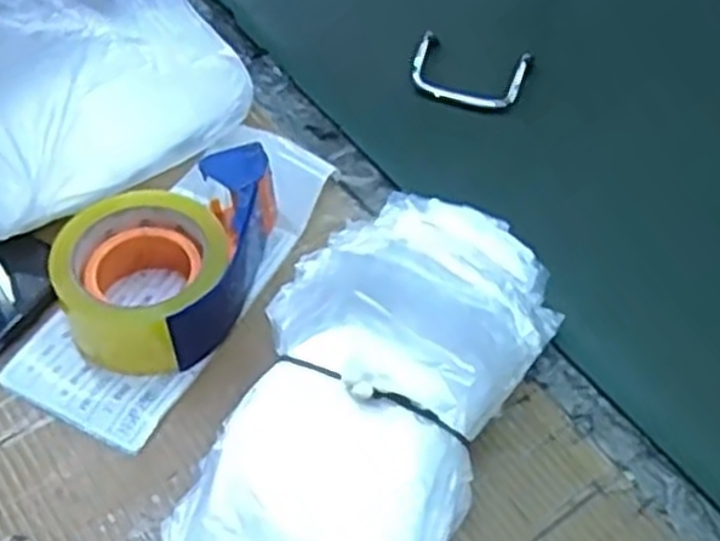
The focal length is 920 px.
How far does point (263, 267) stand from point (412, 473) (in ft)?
0.685

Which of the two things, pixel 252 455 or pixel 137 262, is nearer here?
pixel 252 455

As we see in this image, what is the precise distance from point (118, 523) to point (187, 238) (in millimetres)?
180

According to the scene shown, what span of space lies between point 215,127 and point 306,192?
8.3 centimetres

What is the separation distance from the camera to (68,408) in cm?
54.5

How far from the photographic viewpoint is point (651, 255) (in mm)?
733

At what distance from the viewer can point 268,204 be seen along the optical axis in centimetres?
62.8

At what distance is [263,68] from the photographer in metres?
0.743

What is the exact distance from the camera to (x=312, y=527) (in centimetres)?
45.7

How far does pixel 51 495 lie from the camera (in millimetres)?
515

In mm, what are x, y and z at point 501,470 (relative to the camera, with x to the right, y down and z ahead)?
(82, 116, 530)

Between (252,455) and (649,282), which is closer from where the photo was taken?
(252,455)

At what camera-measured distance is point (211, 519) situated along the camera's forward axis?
45.7cm

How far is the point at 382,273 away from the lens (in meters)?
0.500

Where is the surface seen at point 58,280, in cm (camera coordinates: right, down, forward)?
(-18.4, 0.6, 56.8)

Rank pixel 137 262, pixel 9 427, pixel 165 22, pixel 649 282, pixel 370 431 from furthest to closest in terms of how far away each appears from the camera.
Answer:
pixel 649 282
pixel 165 22
pixel 137 262
pixel 9 427
pixel 370 431

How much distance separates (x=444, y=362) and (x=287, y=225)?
0.190 meters

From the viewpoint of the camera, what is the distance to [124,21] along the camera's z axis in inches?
24.42

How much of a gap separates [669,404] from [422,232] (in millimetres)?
285

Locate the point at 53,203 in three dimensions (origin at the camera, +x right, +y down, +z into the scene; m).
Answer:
(-0.200, -0.044, 0.608)

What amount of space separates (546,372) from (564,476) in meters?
0.068

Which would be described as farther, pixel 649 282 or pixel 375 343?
pixel 649 282

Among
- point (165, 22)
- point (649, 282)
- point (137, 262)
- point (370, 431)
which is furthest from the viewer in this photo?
point (649, 282)
